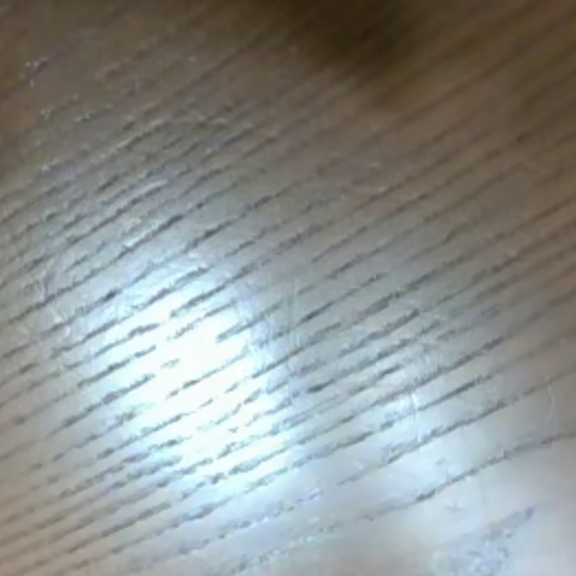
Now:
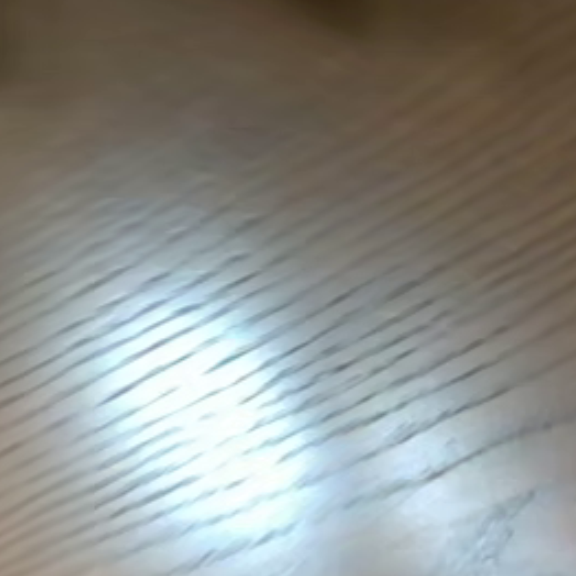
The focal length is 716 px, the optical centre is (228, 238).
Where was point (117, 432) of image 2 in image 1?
[75, 460]
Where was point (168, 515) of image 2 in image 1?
[138, 544]
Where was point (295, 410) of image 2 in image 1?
[269, 433]
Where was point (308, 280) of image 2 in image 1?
[279, 294]
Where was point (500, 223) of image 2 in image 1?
[494, 226]
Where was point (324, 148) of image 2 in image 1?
[292, 147]
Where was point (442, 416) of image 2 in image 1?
[432, 435]
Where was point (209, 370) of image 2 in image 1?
[171, 394]
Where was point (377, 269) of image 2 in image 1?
[356, 280]
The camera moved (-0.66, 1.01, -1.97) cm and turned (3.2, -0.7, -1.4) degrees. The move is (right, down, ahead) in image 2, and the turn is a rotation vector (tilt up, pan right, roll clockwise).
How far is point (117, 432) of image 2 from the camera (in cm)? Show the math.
Same point in image 1: (75, 460)
Lens distortion: small
With the camera's turn undone = (75, 460) rotated by (-3.2, 0.7, 1.4) degrees = (75, 500)
Shift in y = 500 - 432 = 68 px
Pixels from centre = 500 - 238 = 262 px
Depth = (focal length * move down - pixels from centre * move ahead) / shift = (716 * 1.01 - 262 * (-1.97)) / 68 = (723.16 - (-516.14)) / 68 = 1239.3 / 68 = 18.2 cm
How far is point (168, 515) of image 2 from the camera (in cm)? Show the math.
Same point in image 1: (138, 544)
Lens distortion: small
With the camera's turn undone = (138, 544) rotated by (-3.2, 0.7, 1.4) degrees = (137, 590)
Shift in y = 590 - 515 = 75 px
Pixels from centre = 590 - 238 = 352 px
Depth = (focal length * move down - pixels from centre * move ahead) / shift = (716 * 1.01 - 352 * (-1.97)) / 75 = (723.16 - (-693.44)) / 75 = 1416.6 / 75 = 18.9 cm
